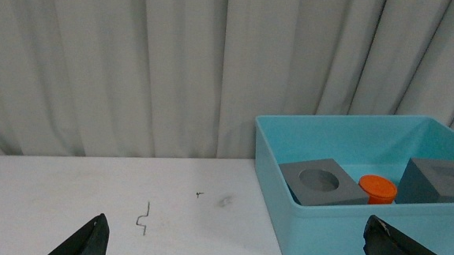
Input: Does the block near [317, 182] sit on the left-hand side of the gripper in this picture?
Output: no
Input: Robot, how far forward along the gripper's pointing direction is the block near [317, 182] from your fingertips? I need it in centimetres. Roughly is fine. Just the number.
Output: 27
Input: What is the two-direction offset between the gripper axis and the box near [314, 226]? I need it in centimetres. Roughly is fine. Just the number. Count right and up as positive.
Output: +12, -18
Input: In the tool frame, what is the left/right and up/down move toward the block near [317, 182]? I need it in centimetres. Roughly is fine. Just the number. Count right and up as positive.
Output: +15, -18
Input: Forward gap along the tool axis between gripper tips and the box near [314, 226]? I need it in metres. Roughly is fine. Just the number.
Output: 0.19
